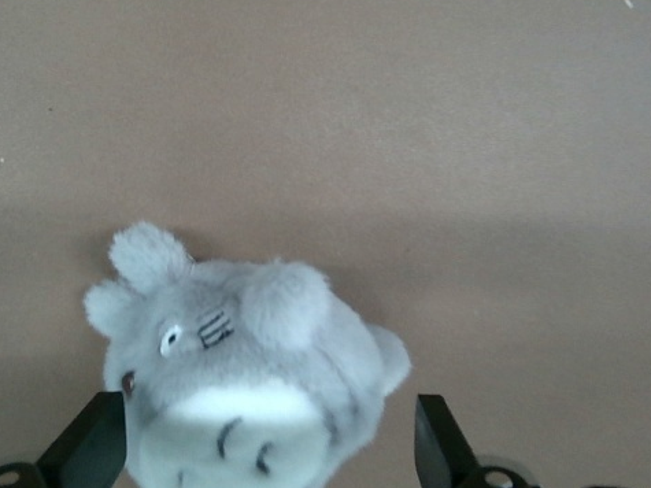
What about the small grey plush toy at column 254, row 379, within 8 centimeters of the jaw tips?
Yes
